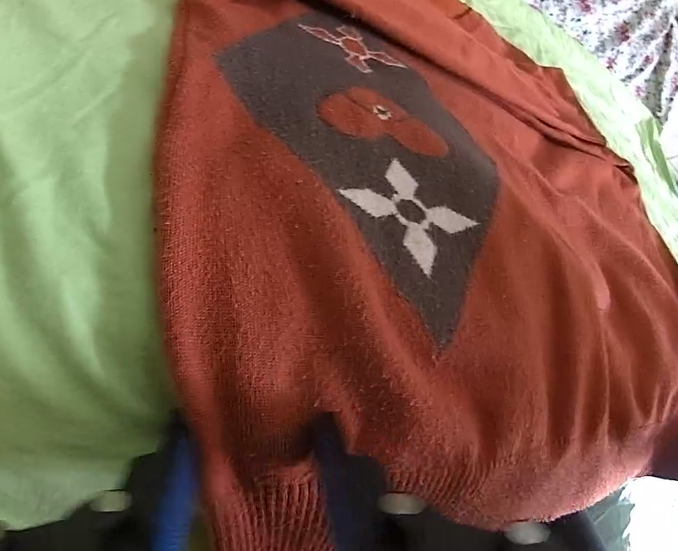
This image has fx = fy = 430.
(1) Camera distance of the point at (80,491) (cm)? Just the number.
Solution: 8
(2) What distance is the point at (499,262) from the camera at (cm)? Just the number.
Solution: 19
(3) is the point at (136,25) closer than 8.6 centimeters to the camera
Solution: no
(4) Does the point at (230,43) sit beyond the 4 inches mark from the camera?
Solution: yes
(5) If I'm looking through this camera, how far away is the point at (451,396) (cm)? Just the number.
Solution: 14
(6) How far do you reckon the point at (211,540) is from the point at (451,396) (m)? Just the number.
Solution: 0.09
